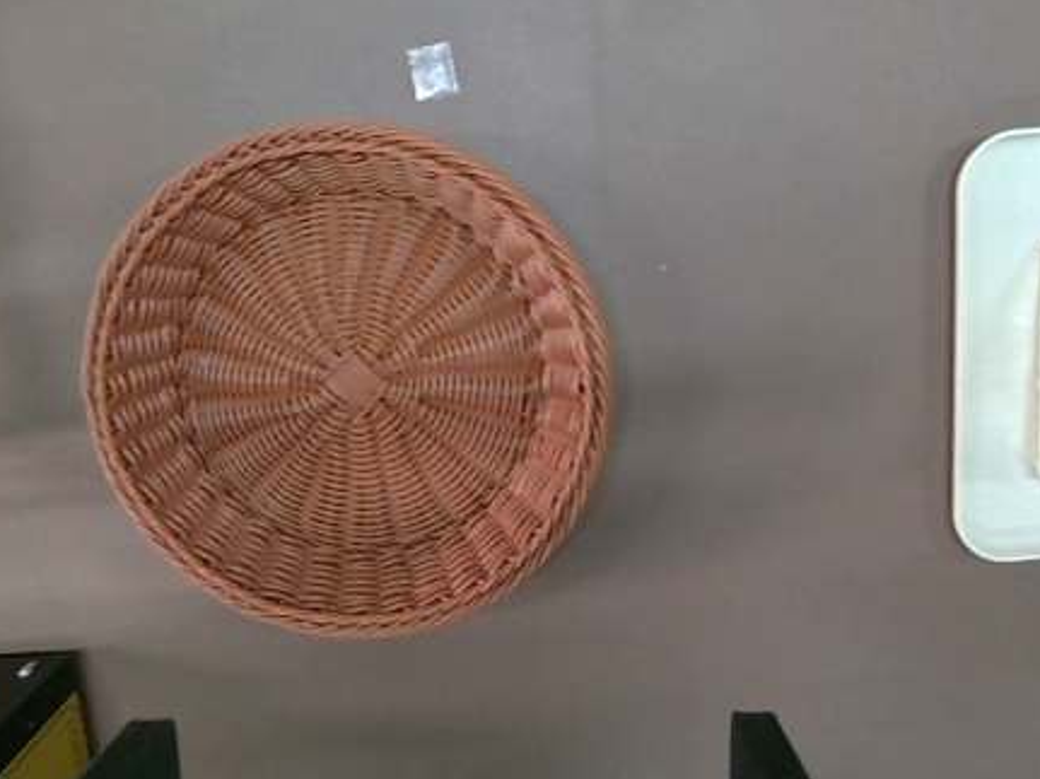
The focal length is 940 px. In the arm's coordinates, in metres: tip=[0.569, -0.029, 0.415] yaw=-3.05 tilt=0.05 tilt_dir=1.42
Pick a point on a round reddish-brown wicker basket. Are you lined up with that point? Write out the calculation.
Round reddish-brown wicker basket: at (346, 377)
Spot straight below the gripper: (501, 334)
Offset right in the picture ≈ -0.094 m
Offset up in the picture ≈ -0.025 m
Picture right, in the arm's axes = (cos(yaw), sin(yaw)) = (cos(-3.05), sin(-3.05)) = (-0.996, -0.091)
Picture up, in the arm's axes = (-sin(yaw), cos(yaw)) = (0.091, -0.996)
Move = offset right × picture right + offset up × picture up = -0.094 × (-0.996, -0.091) + (-0.025) × (0.091, -0.996) = (0.091, 0.033) m
Target = tip + move = (0.569, -0.029) + (0.091, 0.033) = (0.660, 0.004) m
Distance to move = √(0.091² + 0.033²) = 0.097 m
Lined up (within 0.02 m)? 0.097 ≥ 0.02, so no
